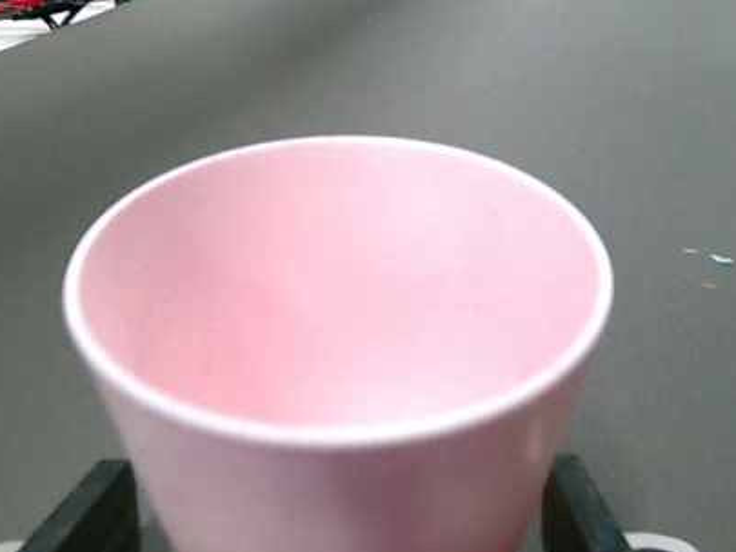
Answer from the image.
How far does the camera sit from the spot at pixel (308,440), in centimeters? Depth: 7.2 cm.
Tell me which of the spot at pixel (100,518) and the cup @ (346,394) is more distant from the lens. The cup @ (346,394) is deeper.
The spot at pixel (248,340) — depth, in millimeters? 142 mm or so.
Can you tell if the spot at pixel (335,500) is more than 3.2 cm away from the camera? Yes
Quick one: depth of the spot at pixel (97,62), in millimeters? The camera is 440 mm from the spot at pixel (97,62).
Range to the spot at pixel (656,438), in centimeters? The depth is 17.5 cm.
